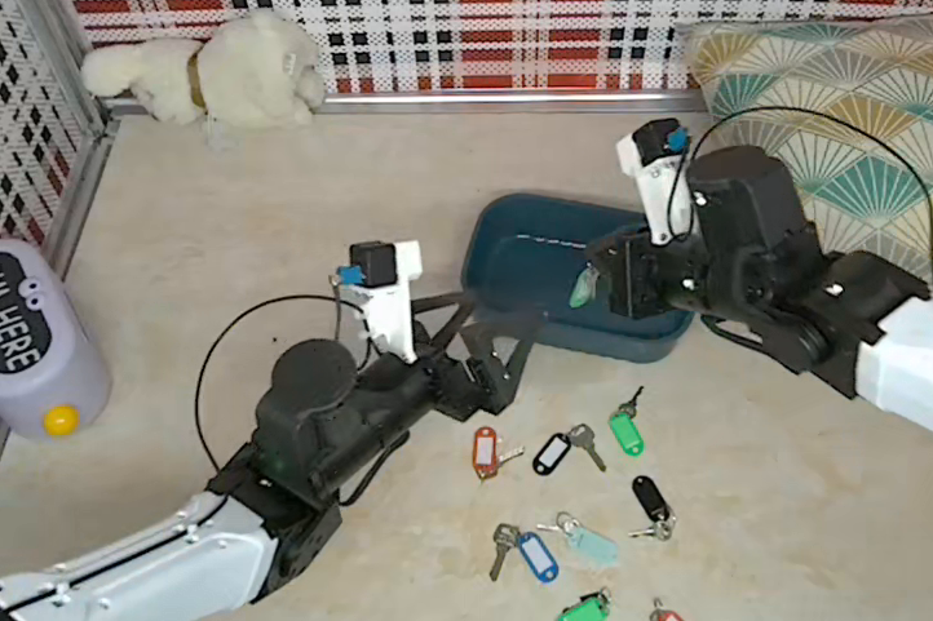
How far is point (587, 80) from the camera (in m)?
1.288
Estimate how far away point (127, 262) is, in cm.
108.9
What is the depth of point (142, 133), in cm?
121.1
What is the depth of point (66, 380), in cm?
87.6
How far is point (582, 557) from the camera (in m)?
0.870
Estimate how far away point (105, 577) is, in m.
0.508
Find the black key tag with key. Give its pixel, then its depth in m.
(644, 492), 0.902 m
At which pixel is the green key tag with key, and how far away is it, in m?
(622, 420), 0.951 m
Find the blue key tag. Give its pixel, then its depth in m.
(542, 566), 0.861 m
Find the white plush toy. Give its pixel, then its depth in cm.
(256, 67), 113.6 cm
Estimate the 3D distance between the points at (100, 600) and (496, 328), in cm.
31.6
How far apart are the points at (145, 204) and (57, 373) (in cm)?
30.5
